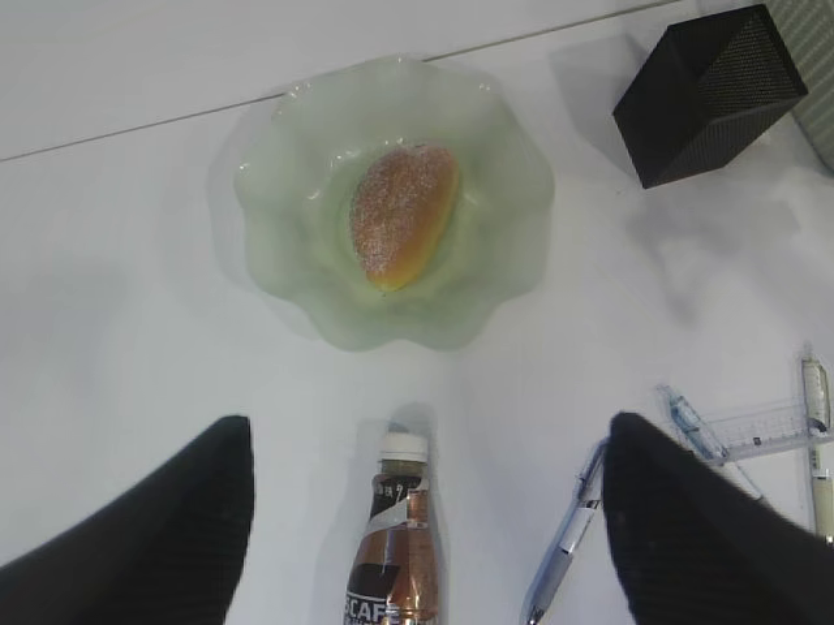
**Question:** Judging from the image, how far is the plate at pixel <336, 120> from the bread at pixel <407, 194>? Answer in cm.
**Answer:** ~9.5 cm

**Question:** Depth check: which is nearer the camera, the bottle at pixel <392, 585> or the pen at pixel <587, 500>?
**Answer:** the bottle

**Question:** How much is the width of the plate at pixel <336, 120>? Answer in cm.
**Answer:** ~21.4 cm

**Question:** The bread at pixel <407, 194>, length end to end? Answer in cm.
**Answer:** ~10.3 cm

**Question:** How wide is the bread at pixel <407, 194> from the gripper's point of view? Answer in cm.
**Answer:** ~6.7 cm

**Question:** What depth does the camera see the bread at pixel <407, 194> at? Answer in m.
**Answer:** ~0.424 m

